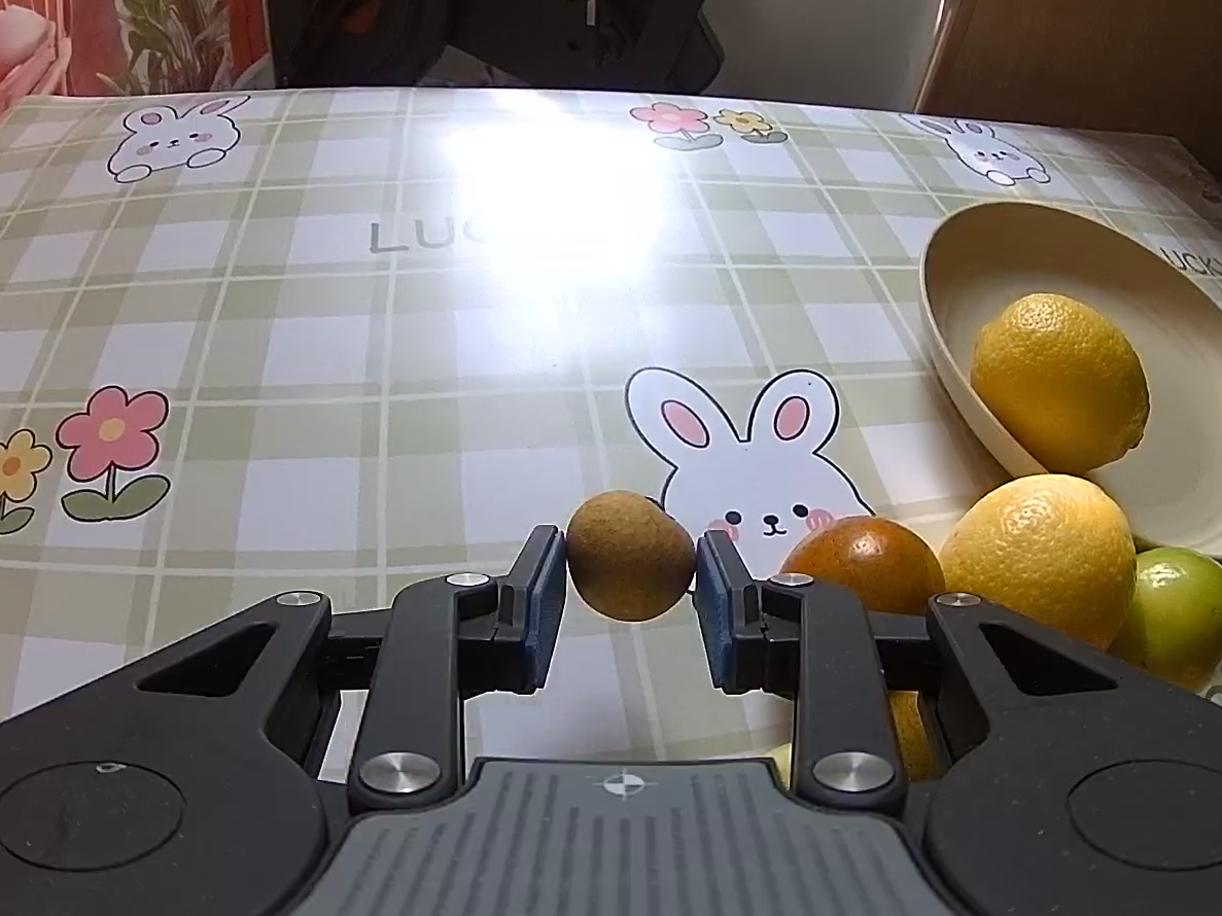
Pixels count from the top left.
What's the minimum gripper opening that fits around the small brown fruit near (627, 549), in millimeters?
25 mm, roughly.
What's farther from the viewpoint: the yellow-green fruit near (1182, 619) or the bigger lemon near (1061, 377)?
The bigger lemon is further away.
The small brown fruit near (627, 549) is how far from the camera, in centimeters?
Its depth is about 13.4 cm.
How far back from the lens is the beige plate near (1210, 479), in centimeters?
I'd estimate 24.2 cm.
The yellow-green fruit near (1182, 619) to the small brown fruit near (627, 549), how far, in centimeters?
About 15.7 cm.
